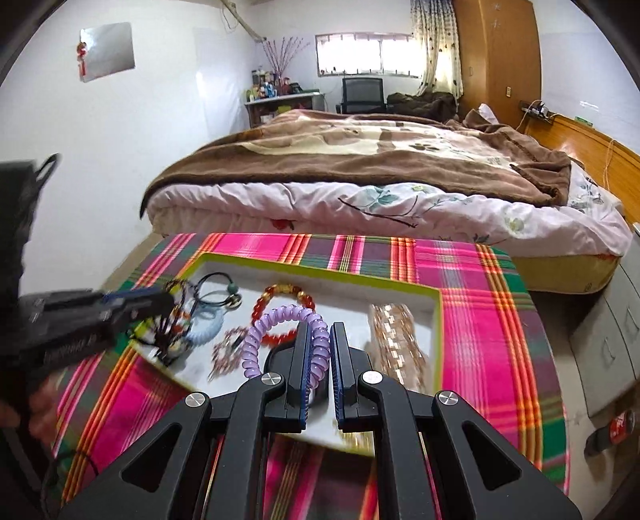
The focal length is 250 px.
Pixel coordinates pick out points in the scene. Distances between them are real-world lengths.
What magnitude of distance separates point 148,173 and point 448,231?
5.278 feet

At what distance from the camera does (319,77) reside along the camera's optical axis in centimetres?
207.7

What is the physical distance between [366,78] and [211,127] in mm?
1609

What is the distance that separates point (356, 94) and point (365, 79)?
20.3 centimetres

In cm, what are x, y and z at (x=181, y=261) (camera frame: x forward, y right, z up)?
(33.6, -20.9, 1.2)

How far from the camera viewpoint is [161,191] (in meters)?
0.653

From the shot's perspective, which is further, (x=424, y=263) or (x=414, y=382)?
(x=424, y=263)

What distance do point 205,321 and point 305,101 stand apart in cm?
250.8

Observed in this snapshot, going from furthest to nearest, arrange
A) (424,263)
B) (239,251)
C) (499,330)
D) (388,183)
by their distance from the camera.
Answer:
1. (388,183)
2. (239,251)
3. (424,263)
4. (499,330)

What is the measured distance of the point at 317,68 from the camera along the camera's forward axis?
201.3cm

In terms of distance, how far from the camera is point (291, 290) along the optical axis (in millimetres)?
263

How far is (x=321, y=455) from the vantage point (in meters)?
0.142

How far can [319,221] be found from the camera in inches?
23.18

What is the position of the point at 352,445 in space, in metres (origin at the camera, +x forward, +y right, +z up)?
(0.144, 0.025, -0.128)

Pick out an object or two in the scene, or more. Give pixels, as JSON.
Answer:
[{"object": "purple spiral hair tie", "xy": [276, 320]}]

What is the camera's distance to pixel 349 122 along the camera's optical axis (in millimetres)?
1269

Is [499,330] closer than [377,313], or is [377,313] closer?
[377,313]

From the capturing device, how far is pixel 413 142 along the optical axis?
0.975 metres
